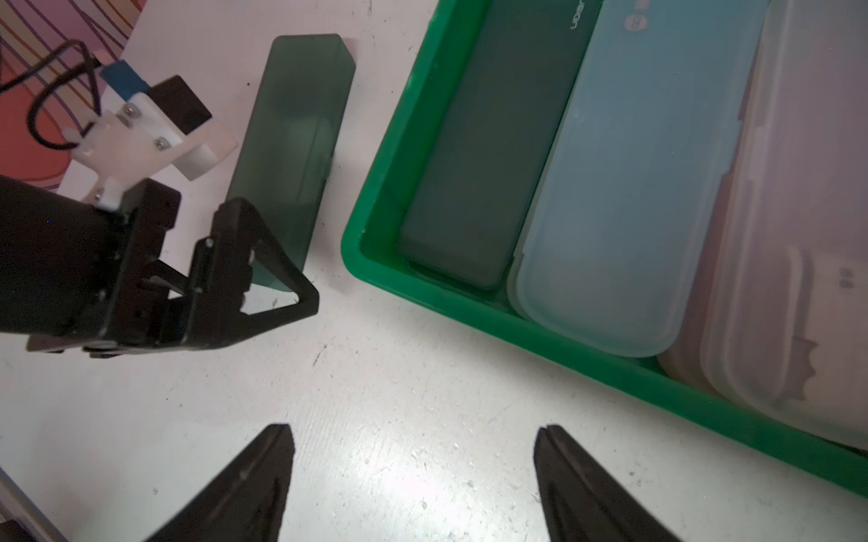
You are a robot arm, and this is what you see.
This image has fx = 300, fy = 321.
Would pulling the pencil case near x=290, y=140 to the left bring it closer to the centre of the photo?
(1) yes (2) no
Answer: 2
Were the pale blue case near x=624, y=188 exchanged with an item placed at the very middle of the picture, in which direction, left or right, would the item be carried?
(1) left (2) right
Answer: 2
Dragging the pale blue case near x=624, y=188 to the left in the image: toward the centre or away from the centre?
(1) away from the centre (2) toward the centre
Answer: 2
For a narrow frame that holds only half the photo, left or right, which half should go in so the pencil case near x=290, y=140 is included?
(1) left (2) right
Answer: 1
